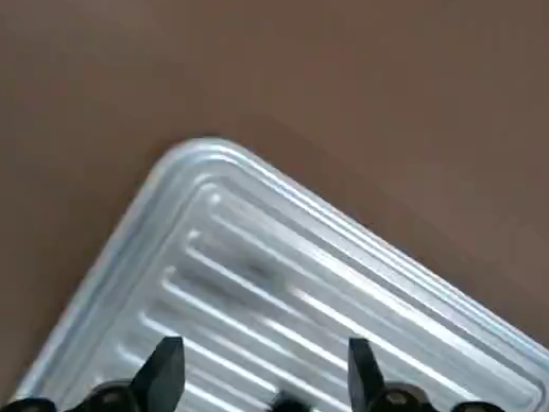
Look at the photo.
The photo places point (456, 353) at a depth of 21 cm.
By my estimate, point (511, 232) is 21 cm from the camera.
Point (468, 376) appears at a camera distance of 21 cm.
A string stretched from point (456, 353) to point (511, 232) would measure 7 cm.
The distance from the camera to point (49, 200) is 19 cm.
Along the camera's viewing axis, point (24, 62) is 19 cm out.
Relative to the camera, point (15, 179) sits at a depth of 19 cm.
